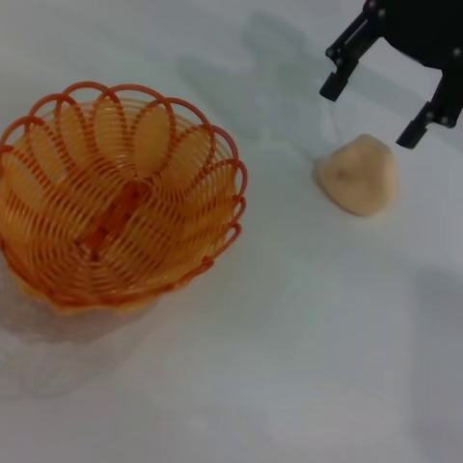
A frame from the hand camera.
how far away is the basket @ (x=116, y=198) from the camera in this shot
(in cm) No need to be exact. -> 36 centimeters
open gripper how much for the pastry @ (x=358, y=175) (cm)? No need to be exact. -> 6 centimeters
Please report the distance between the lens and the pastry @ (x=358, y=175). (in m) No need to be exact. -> 0.43 meters
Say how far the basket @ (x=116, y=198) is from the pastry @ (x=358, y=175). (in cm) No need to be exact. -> 19 centimeters
